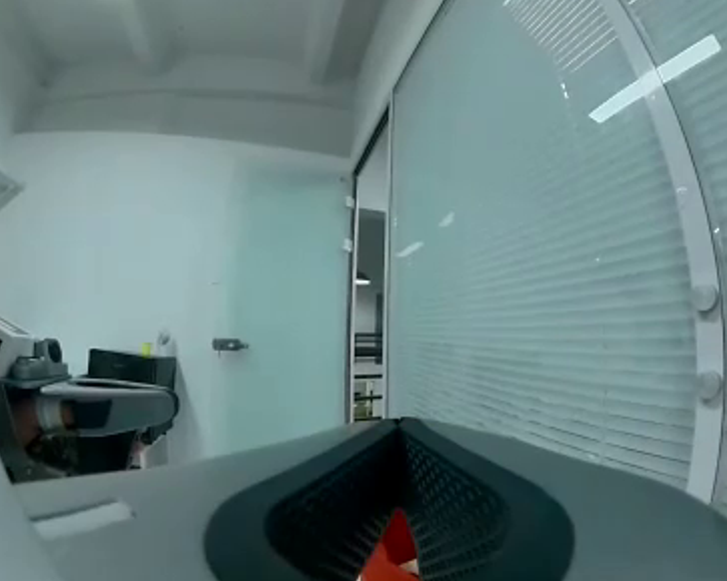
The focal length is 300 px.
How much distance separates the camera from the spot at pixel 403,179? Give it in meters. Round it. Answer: 1.2 meters
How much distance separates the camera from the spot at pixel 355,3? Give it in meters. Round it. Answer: 1.7 meters
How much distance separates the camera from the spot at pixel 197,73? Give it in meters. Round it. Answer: 2.1 meters
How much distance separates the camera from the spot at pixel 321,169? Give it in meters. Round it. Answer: 2.2 meters
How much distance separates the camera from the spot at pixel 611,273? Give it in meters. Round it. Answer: 0.3 meters
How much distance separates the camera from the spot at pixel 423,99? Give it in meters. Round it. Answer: 1.0 meters
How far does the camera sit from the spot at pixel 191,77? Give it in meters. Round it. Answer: 2.0 meters
